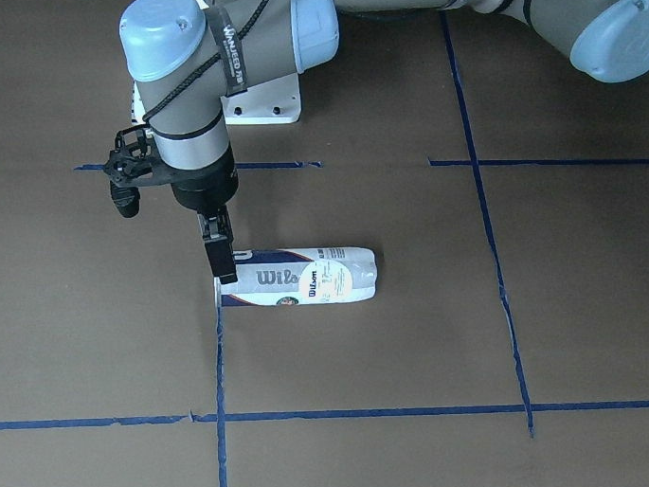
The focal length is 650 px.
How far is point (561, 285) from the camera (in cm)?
93.7
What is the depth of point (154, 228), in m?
0.943
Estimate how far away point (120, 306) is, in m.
0.887
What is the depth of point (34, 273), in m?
0.910
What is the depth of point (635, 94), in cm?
109.1
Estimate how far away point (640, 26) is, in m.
0.666
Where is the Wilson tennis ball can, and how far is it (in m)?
(293, 276), 0.857 m
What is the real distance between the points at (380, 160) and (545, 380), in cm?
40.9
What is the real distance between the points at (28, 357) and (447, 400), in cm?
54.9
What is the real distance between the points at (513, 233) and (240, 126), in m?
0.447
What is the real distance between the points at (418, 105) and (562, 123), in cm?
23.6
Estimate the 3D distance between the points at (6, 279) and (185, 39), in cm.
47.4
